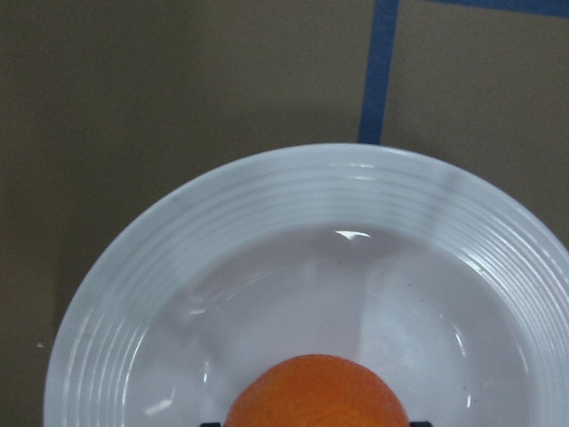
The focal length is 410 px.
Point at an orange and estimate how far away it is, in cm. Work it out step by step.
Pixel: (311, 390)
Opposite edges: (244, 390), (391, 390)
Span in the image = 391 - 244 = 147 px
Actual span ≈ 5.2 cm
Depth = focal length · actual span / span in the image = 410 · 5.2 / 147 = 14.5 cm
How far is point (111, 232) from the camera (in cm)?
18.1
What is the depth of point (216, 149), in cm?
17.7
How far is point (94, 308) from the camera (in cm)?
14.9
